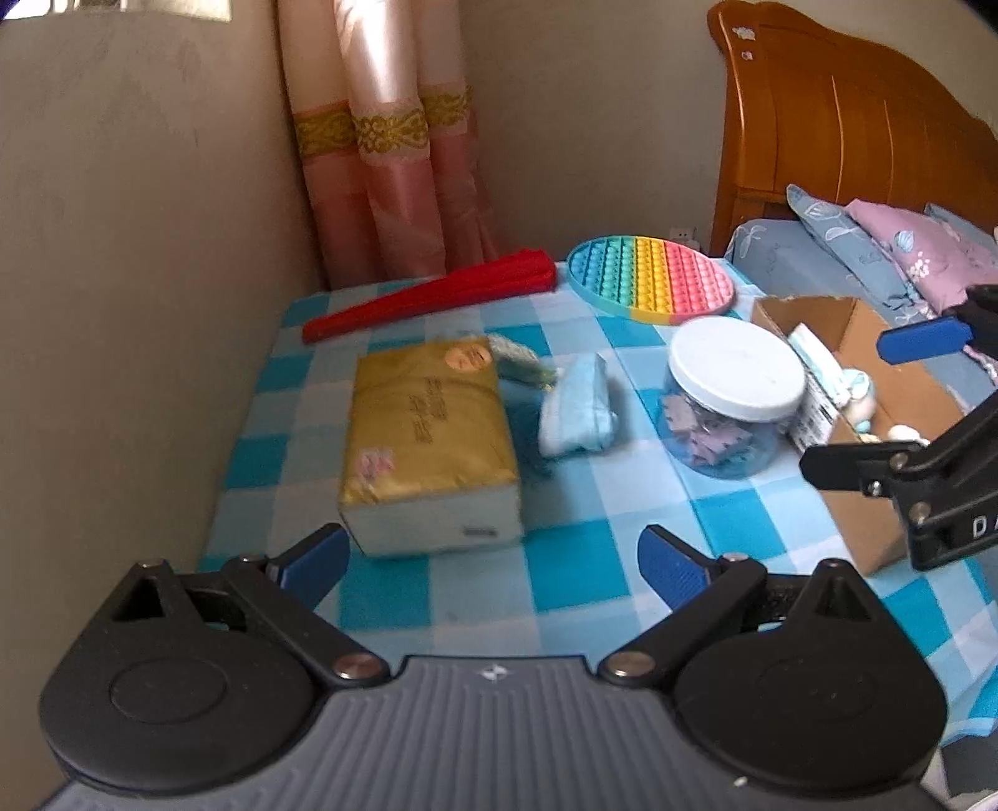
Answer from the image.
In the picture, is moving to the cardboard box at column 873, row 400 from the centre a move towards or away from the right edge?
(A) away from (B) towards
(B)
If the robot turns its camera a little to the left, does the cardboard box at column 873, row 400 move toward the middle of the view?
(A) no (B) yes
(A)
